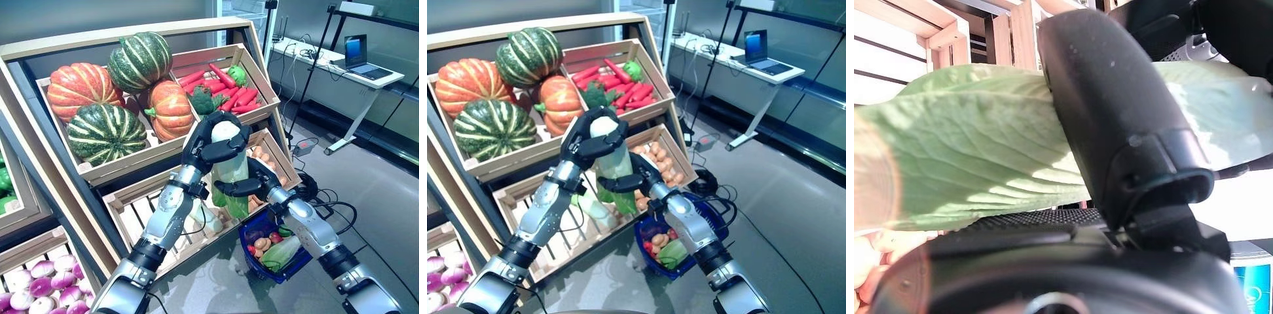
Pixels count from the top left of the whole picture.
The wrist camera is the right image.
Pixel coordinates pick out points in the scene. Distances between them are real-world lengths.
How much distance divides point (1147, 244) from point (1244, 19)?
146 millimetres

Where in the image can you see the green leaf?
(972, 164)

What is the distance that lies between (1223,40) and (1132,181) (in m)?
0.145

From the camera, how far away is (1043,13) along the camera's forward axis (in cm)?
47.9

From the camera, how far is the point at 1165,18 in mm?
138

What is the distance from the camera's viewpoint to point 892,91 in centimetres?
45.5

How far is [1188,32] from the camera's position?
5.69 inches

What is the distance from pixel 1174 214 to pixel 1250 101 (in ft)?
0.318

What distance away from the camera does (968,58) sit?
1.642 feet

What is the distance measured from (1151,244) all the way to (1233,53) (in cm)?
14.1

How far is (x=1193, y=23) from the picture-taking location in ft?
0.467

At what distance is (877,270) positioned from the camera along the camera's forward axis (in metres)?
0.352

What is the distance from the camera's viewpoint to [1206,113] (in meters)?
0.103

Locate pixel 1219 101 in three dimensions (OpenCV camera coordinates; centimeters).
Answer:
(8.4, -2.7, 10.4)

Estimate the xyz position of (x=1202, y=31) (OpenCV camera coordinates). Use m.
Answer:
(0.104, -0.090, 0.146)
